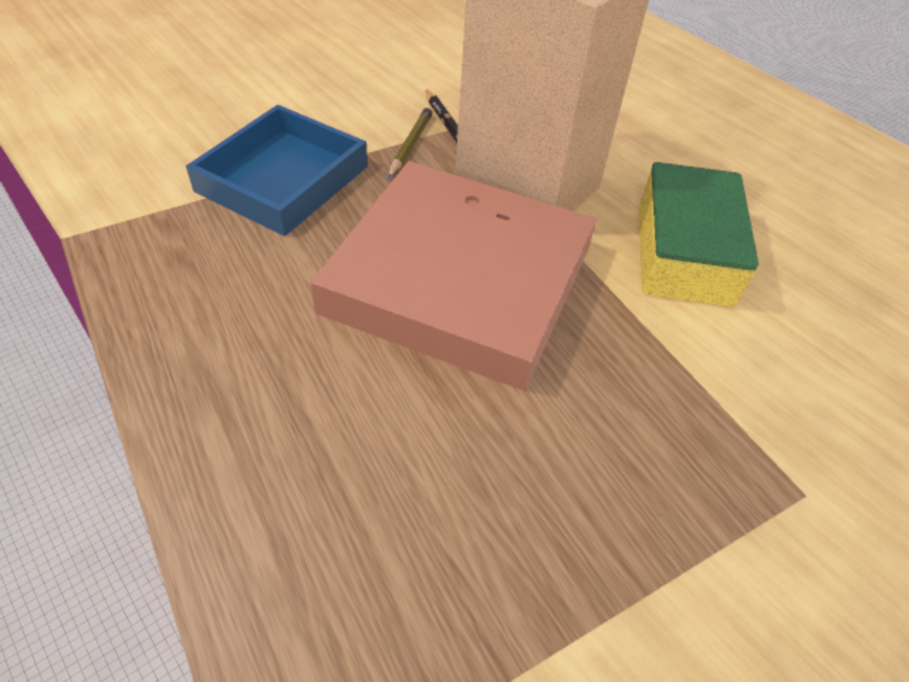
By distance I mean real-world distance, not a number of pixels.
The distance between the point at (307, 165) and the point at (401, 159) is 7.2 cm.
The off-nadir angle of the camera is 40°.
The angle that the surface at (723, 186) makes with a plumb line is 90°.
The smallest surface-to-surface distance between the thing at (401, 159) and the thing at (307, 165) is 1.8 cm.
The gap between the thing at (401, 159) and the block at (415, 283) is 1.8 cm.
